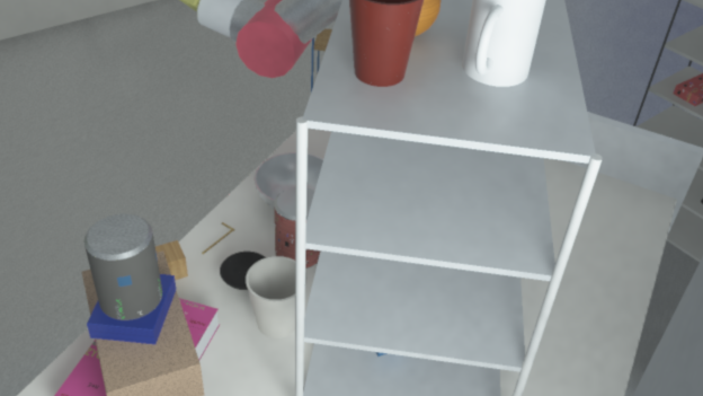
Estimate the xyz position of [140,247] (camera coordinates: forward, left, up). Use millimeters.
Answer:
(821, 235, -55)

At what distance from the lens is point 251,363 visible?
39.19 inches

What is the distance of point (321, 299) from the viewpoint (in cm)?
87.9

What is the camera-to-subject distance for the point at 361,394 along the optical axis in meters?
0.96

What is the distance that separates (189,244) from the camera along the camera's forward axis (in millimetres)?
1158

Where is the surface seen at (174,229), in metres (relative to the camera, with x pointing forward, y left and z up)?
(2.518, 0.606, -0.107)

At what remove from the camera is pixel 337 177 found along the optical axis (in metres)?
0.82

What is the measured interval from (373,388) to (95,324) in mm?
358

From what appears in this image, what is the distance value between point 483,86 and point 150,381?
50.6cm

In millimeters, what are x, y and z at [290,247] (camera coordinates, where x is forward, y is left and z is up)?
(1095, 91, -74)

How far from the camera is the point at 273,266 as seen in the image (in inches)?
40.40

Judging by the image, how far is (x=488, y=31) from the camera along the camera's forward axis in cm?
63.1

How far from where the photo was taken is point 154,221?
2542 millimetres

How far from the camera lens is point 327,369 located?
0.98 m
